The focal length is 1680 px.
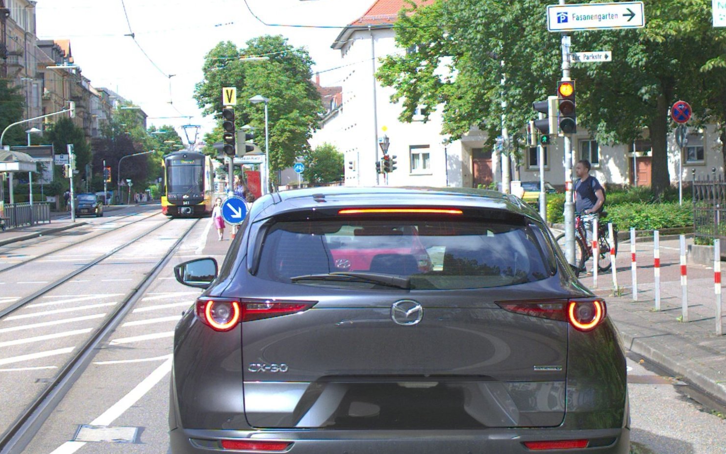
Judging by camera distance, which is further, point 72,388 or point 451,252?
point 72,388

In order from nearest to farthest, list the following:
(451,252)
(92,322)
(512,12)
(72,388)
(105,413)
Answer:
(451,252)
(105,413)
(72,388)
(92,322)
(512,12)

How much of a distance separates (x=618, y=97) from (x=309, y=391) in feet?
132

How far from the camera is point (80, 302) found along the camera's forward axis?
22.5 m

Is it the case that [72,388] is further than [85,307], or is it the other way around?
[85,307]

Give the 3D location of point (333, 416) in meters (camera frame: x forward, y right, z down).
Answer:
(6.06, -0.11, 0.68)

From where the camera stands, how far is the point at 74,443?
10.1 metres

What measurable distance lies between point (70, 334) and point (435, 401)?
1177 centimetres

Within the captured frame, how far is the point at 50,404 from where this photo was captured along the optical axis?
39.0 feet

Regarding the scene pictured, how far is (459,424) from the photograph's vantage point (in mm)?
6063

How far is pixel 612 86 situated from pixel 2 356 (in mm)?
33866

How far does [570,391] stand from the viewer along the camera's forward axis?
6033mm

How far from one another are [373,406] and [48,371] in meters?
8.32

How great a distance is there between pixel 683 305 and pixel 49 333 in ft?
23.5

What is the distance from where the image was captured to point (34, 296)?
2397 cm

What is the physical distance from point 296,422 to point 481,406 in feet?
2.26

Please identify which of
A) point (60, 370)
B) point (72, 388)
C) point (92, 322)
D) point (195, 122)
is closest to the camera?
point (72, 388)

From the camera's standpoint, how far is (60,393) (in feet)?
41.1

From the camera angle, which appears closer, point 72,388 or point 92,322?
point 72,388

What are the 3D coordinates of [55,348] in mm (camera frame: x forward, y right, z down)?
(15989, -2925, 1150)

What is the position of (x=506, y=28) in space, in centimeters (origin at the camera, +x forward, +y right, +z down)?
(4589, 392, -540)

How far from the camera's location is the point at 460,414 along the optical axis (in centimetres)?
615

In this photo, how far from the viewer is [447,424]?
607 cm
